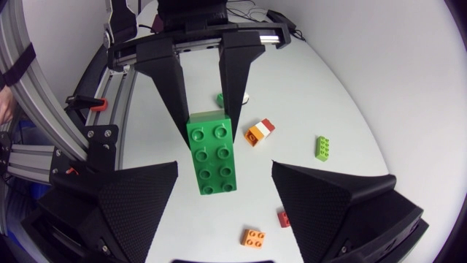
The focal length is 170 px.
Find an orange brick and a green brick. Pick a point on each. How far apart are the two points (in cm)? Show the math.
Orange brick: pixel (253, 237), depth ~ 22.7 cm
Green brick: pixel (208, 124), depth ~ 11.6 cm
Gap in the image plane ~ 19.7 cm
Depth gap = 22.7 - 11.6 = 11.1 cm
Straight-line distance = sqrt(gap in the image plane**2 + depth gap**2) = sqrt(19.7**2 + 11.1**2) = 22.6 cm
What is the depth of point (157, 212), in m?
0.075
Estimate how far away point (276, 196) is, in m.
0.296
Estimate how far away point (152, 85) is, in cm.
38.8
